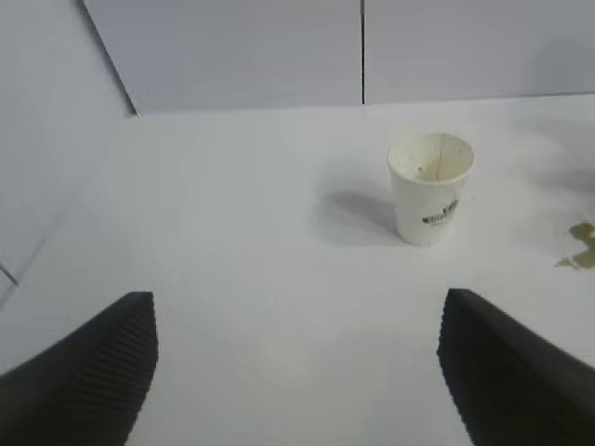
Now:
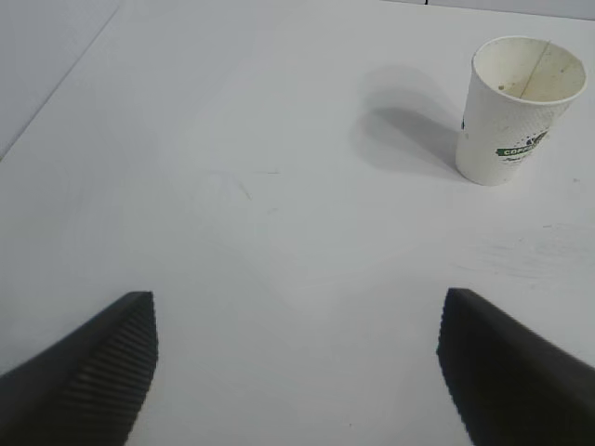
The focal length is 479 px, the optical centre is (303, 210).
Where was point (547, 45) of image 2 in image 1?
[444, 134]
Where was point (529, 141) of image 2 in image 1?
[444, 210]
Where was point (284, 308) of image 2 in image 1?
[266, 376]
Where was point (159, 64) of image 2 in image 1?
[143, 182]
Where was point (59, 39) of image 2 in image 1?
[58, 174]
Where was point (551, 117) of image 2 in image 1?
[454, 191]
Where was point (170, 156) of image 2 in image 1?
[159, 260]
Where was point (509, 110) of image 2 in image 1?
[421, 189]
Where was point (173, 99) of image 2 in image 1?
[157, 211]
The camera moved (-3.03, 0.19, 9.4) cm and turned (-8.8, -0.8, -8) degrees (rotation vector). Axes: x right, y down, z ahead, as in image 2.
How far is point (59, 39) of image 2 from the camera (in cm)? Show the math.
Match in image 1: (58, 174)
Lens distortion: small
Without the rotation = (58, 174) rotated by (8.8, 0.8, 8) degrees = (72, 65)
Disparity in y = 65 - 39 = 26 px
Pixels from centre = 65 - 210 = -145 px
Depth = (focal length · move down - pixels from centre · move ahead) / disparity = (479 · 0.19 - (-145) · 9.4) / 26 = (91.01 - (-1363)) / 26 = 1454.01 / 26 = 55.9 cm
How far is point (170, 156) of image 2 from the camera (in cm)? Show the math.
Match in image 1: (159, 260)
Lens distortion: small
Without the rotation = (159, 260) rotated by (8.8, 0.8, 8) degrees = (166, 166)
Disparity in y = 166 - 156 = 10 px
Pixels from centre = 166 - 210 = -44 px
Depth = (focal length · move down - pixels from centre · move ahead) / disparity = (479 · 0.19 - (-44) · 9.4) / 10 = (91.01 - (-413.6)) / 10 = 504.61 / 10 = 50.5 cm
